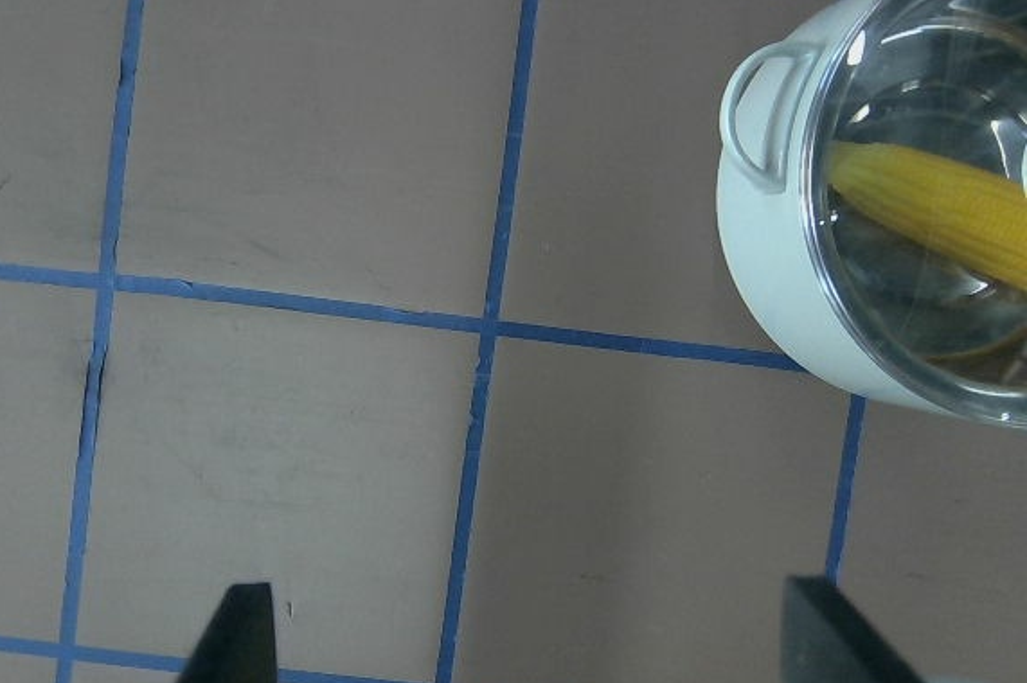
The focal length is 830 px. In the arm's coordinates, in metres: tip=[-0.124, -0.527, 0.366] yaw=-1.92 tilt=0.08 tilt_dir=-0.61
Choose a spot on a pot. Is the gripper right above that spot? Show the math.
Pot: pixel (901, 306)
Spot straight below the gripper: (465, 373)
Gap right in the picture ≈ 0.250 m
Gap up in the picture ≈ 0.041 m
Picture right, in the arm's axes = (cos(yaw), sin(yaw)) = (cos(-1.92), sin(-1.92)) = (-0.342, -0.940)
Picture up, in the arm's axes = (-sin(yaw), cos(yaw)) = (0.940, -0.342)
Move = gap right × picture right + gap up × picture up = 0.250 × (-0.342, -0.940) + 0.041 × (0.940, -0.342) = (-0.047, -0.249) m
Target = tip + move = (-0.124, -0.527) + (-0.047, -0.249) = (-0.171, -0.776) m
Length of the move = √((-0.047)² + (-0.249)²) = 0.253 m
Lined up (within 0.02 m)? 0.253 ≥ 0.02, so no
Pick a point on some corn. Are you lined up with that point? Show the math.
Corn: pixel (961, 209)
Spot straight below the gripper: (465, 373)
Gap right in the picture ≈ 0.259 m
Gap up in the picture ≈ 0.093 m
Picture right, in the arm's axes = (cos(yaw), sin(yaw)) = (cos(-1.92), sin(-1.92)) = (-0.342, -0.940)
Picture up, in the arm's axes = (-sin(yaw), cos(yaw)) = (0.940, -0.342)
Move = gap right × picture right + gap up × picture up = 0.259 × (-0.342, -0.940) + 0.093 × (0.940, -0.342) = (-0.001, -0.275) m
Target = tip + move = (-0.124, -0.527) + (-0.001, -0.275) = (-0.125, -0.802) m
Length of the move = √((-0.001)² + (-0.275)²) = 0.275 m
Lined up (within 0.02 m)? 0.275 ≥ 0.02, so no
